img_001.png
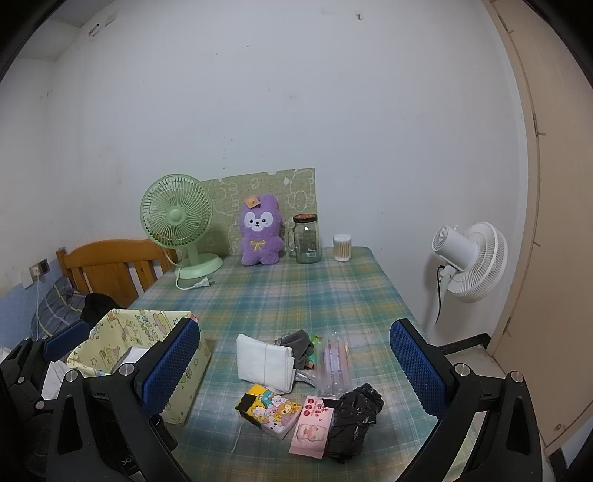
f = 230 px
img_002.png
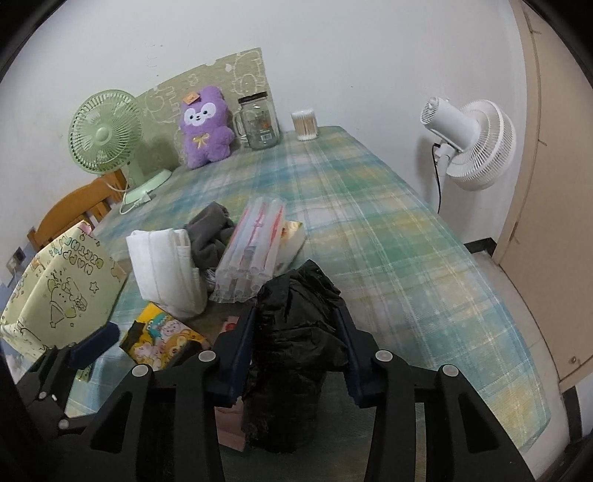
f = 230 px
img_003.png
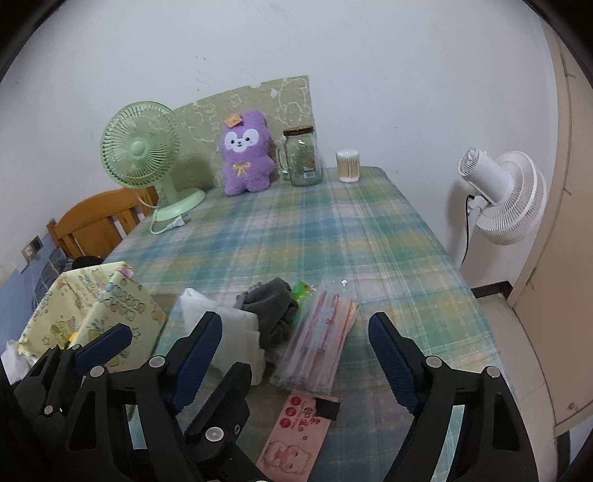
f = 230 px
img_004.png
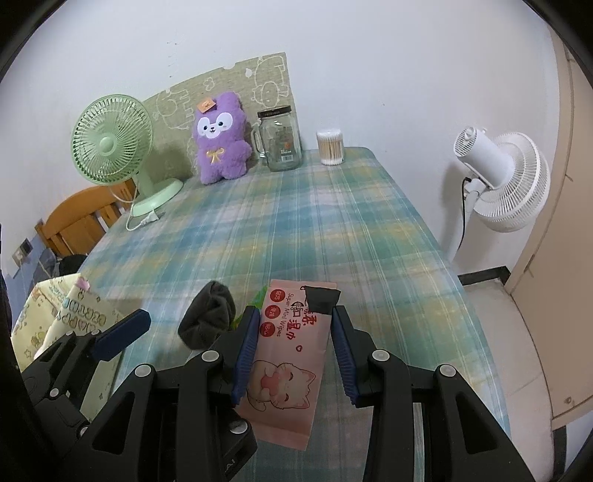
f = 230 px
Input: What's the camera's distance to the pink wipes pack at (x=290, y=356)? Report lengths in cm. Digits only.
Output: 10
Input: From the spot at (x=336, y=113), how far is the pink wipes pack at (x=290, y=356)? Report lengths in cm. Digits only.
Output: 57
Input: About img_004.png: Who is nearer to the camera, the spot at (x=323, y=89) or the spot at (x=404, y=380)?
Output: spot at (x=404, y=380)
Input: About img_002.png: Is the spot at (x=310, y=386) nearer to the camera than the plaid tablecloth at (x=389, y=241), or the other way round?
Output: spot at (x=310, y=386)
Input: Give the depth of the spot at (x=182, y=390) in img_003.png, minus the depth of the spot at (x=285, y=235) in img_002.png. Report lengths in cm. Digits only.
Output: -12
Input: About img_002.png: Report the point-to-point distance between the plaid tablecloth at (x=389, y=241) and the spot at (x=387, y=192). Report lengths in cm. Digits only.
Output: 9
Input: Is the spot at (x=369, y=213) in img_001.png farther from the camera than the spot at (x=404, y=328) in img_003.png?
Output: yes
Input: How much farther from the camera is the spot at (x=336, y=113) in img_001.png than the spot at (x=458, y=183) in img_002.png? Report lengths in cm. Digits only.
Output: 15
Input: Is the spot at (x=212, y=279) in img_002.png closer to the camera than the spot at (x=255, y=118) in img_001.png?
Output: yes
